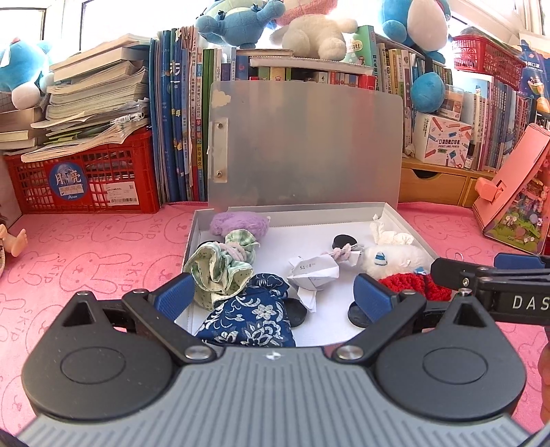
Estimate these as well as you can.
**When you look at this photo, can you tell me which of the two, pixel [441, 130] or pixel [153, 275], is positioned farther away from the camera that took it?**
pixel [441, 130]

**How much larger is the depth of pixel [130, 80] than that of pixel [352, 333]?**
approximately 0.077 metres

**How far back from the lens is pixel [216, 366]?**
approximately 0.054 metres

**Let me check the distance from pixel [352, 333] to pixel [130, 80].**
approximately 0.437 metres

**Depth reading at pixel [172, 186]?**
approximately 0.413 metres

